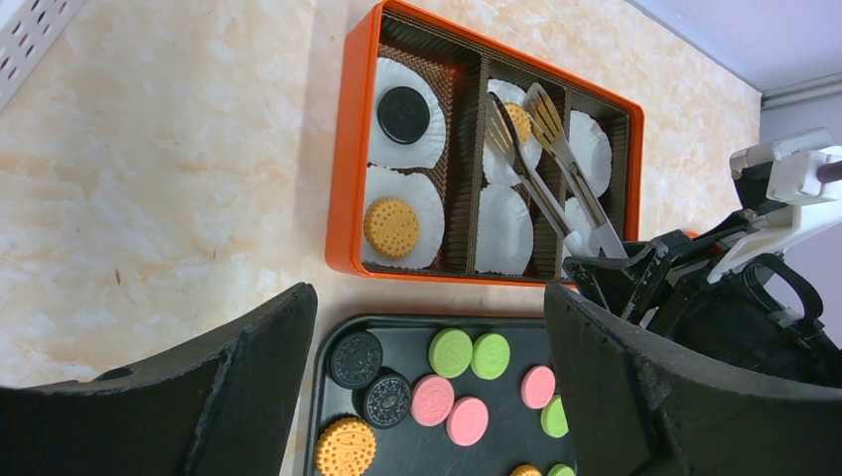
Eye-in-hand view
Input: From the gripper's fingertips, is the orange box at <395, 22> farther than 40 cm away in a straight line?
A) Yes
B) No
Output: B
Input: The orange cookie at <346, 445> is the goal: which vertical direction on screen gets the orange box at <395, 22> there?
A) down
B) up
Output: A
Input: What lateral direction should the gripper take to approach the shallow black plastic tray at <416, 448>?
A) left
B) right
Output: A
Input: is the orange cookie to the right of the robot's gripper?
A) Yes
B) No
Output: B
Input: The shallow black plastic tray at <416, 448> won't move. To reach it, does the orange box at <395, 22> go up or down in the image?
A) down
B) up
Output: A
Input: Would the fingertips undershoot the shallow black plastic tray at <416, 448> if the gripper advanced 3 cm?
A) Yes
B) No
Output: B
